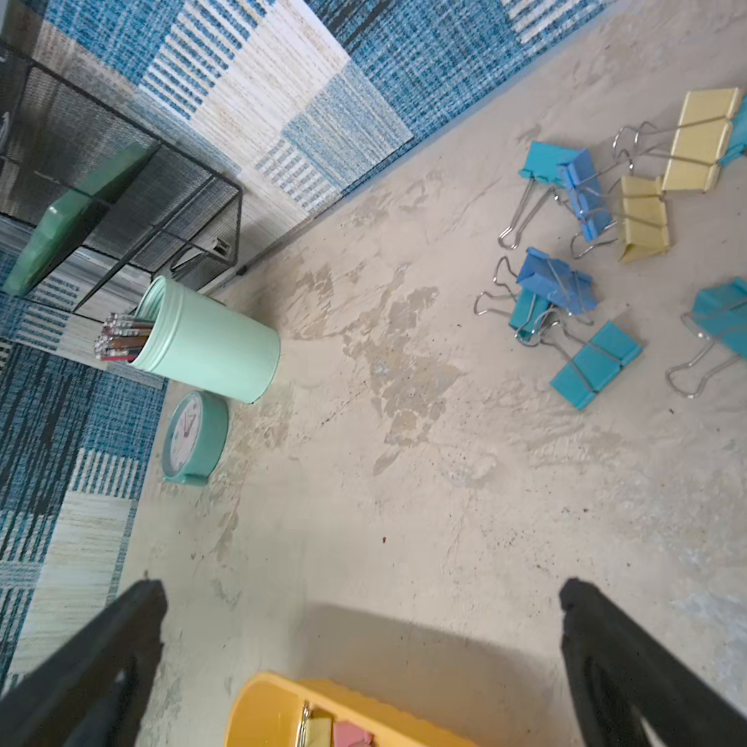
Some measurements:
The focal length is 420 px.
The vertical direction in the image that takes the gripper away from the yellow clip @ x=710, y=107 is down.
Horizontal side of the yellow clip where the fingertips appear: left
